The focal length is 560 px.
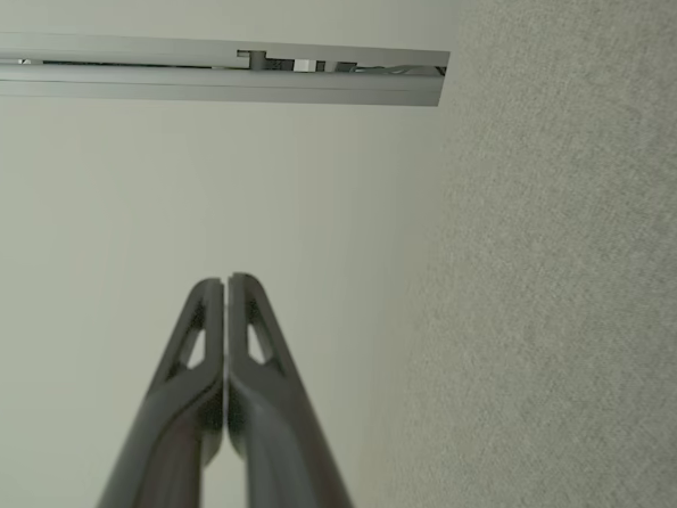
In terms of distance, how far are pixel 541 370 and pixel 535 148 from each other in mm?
94

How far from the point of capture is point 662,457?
195mm

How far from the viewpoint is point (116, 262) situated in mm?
623

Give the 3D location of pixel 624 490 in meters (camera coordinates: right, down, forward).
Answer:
(0.091, 0.076, 0.211)

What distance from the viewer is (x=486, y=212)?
0.308m

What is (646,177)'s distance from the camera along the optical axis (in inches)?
7.79

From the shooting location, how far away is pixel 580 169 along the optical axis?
23.0cm

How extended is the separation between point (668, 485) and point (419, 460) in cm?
22.0

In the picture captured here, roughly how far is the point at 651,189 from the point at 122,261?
0.550 m

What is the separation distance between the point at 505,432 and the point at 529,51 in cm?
17.4

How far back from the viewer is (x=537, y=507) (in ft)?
0.847

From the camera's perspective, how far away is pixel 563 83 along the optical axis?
0.242 m

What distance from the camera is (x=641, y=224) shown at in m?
0.201

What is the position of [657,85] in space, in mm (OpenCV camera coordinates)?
(98, -53, 192)

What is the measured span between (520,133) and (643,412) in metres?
0.128

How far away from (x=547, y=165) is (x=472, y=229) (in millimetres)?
77

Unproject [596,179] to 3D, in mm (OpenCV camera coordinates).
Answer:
(91, -28, 221)

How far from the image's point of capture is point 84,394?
2.385 ft
